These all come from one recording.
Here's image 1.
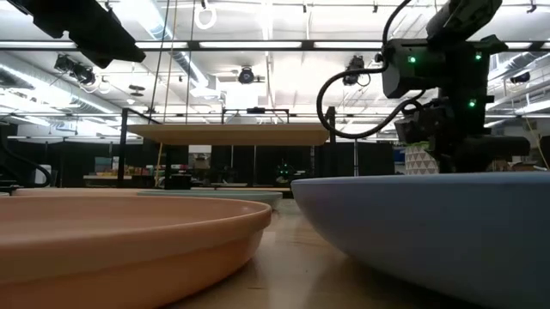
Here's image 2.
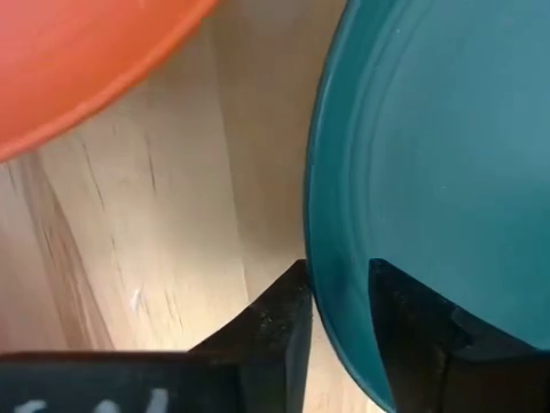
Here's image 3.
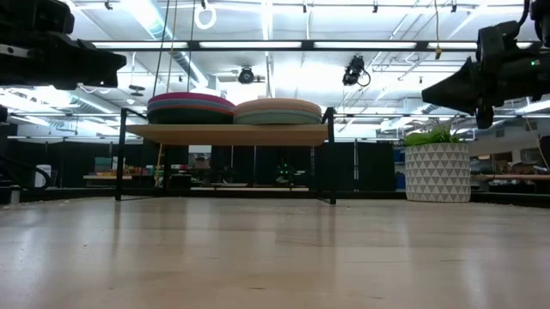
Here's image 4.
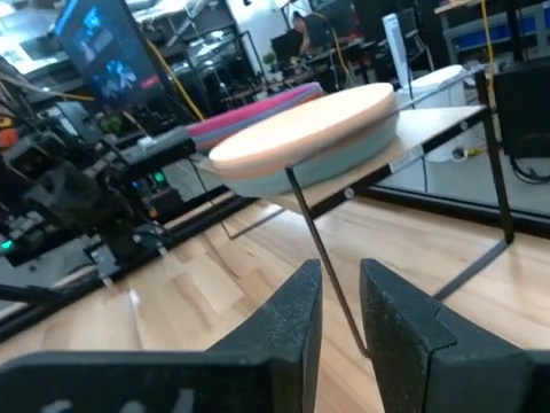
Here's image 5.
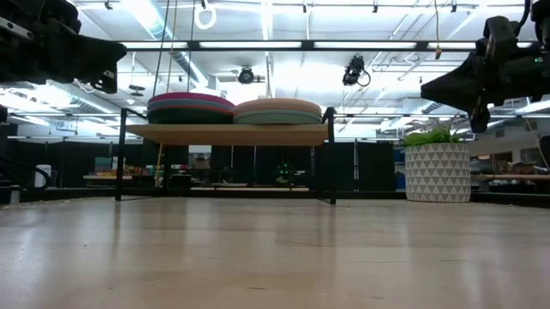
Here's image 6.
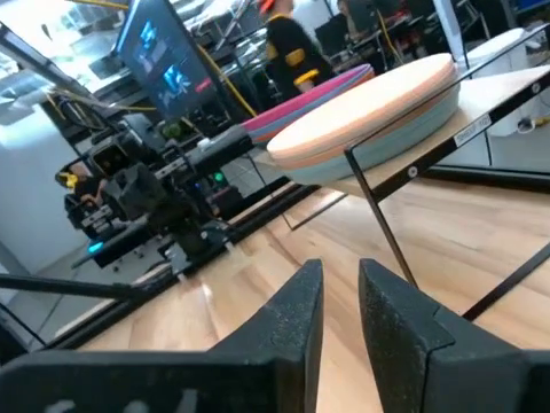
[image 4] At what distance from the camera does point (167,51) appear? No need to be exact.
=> about 4.19 m
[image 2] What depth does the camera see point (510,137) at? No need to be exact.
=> about 0.11 m
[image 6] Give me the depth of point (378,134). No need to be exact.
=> about 0.26 m
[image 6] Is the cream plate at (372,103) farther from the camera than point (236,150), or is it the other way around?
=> point (236,150)
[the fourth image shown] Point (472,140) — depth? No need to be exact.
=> about 2.45 m
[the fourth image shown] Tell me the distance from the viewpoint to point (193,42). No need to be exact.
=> about 4.21 m
